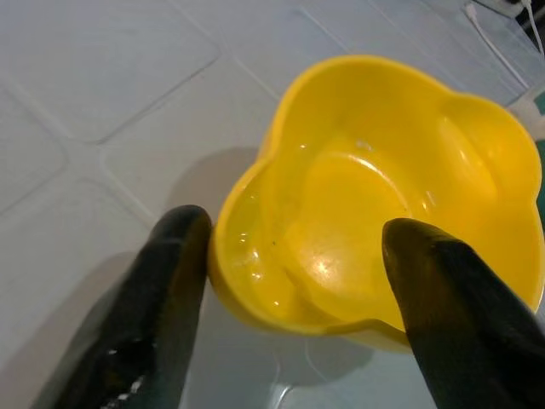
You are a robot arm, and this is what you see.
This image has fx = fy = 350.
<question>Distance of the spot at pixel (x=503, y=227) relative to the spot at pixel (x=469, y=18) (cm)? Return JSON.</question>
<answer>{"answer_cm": 44.8}</answer>
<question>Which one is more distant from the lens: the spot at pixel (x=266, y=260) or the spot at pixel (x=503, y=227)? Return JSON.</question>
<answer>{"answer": "spot at pixel (x=503, y=227)"}</answer>
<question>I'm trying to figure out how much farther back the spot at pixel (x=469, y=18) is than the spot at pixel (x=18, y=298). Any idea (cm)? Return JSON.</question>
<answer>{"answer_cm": 36.8}</answer>
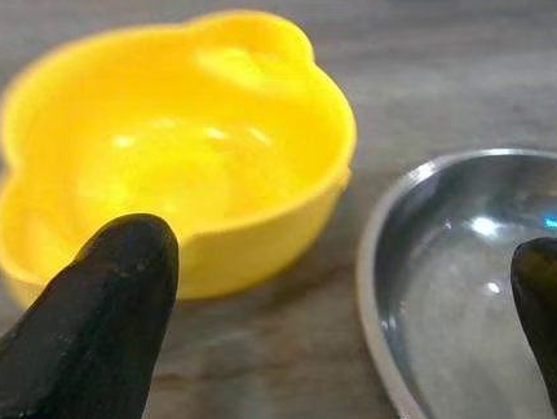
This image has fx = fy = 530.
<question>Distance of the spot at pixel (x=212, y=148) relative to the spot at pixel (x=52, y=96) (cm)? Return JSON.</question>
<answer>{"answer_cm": 6.2}</answer>
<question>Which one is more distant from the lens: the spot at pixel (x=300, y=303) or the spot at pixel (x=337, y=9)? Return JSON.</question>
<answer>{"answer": "spot at pixel (x=337, y=9)"}</answer>
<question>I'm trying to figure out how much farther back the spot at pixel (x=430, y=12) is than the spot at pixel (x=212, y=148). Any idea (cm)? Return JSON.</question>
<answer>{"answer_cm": 15.3}</answer>
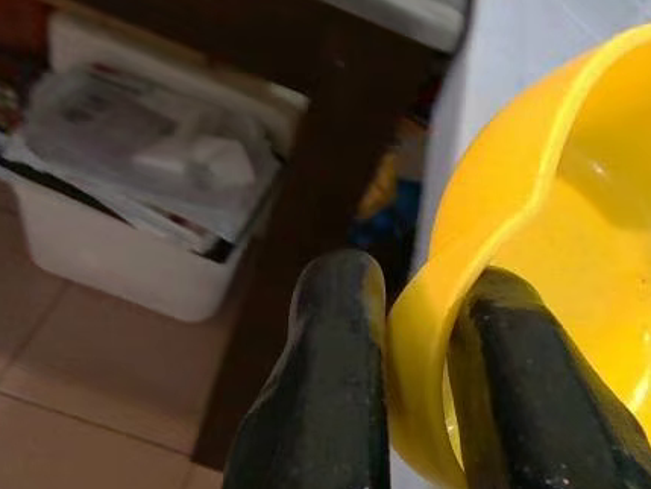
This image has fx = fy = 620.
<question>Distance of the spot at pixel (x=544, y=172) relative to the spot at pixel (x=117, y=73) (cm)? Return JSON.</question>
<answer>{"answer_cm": 93.0}</answer>
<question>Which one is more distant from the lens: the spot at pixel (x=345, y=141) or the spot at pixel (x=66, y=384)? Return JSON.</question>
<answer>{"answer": "spot at pixel (x=66, y=384)"}</answer>
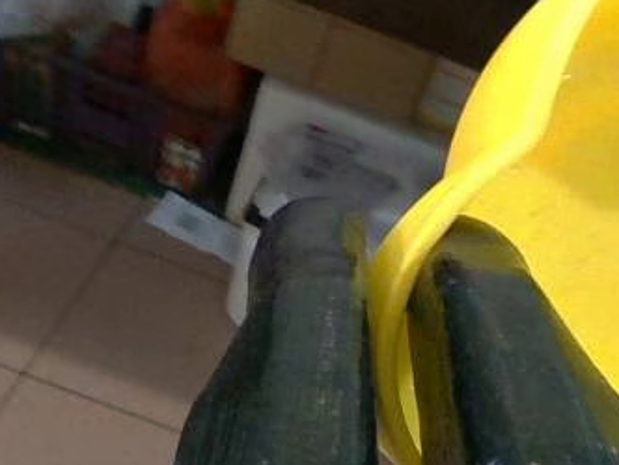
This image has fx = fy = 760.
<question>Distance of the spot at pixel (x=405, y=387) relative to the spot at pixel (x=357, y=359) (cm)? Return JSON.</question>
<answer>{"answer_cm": 2.3}</answer>
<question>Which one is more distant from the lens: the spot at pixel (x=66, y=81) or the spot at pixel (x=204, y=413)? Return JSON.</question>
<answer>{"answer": "spot at pixel (x=66, y=81)"}</answer>
